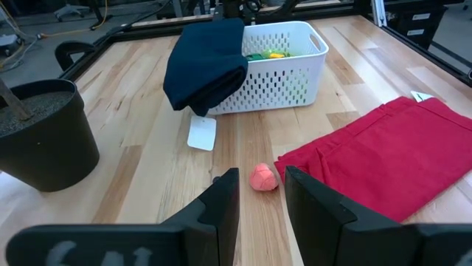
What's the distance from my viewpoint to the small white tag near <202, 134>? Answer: around 32.4 centimeters
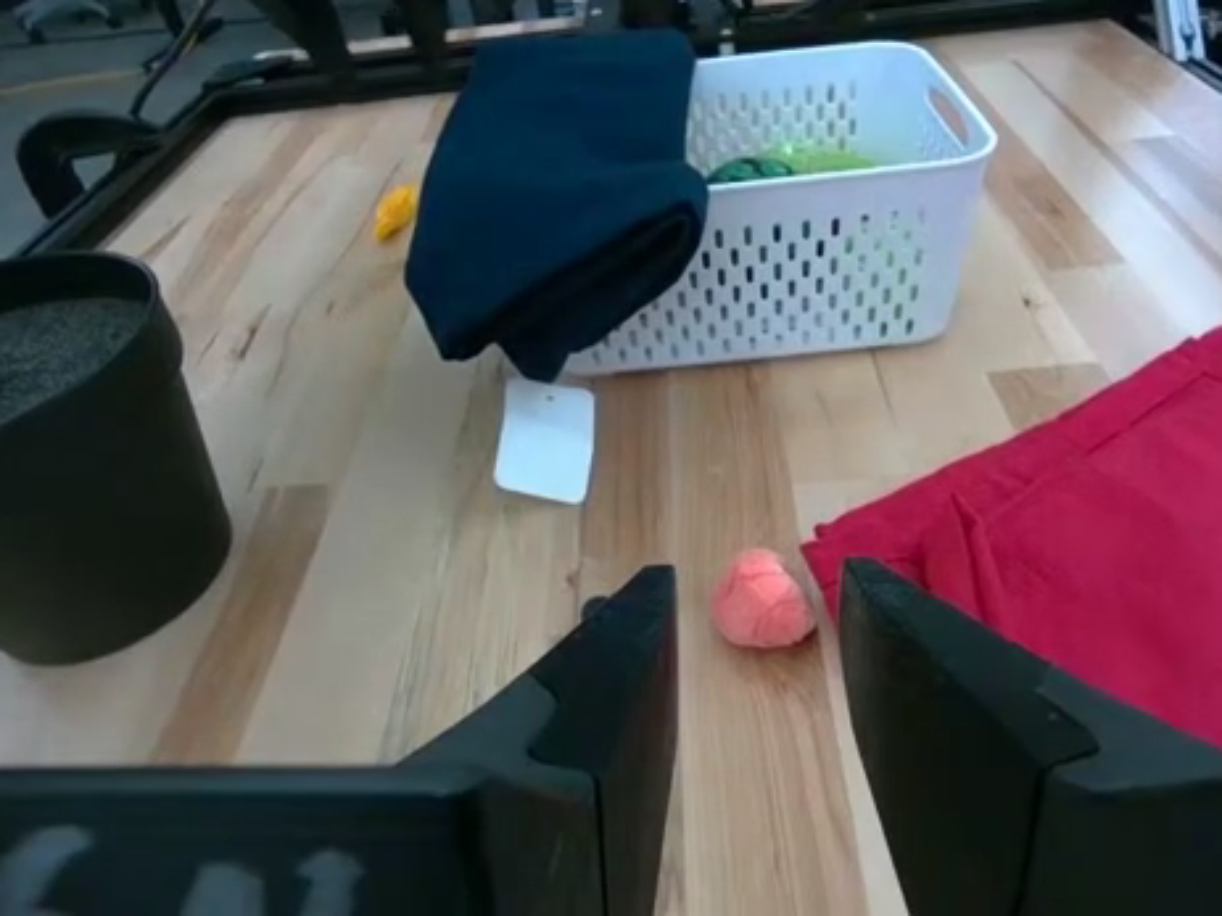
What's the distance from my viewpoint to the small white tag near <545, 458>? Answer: around 32.3 centimeters
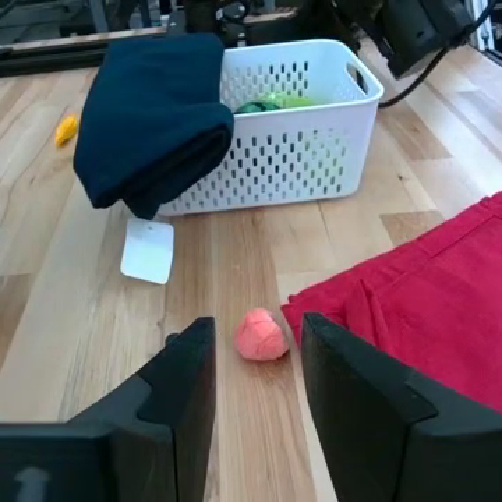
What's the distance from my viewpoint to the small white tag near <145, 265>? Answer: around 32.1 centimeters
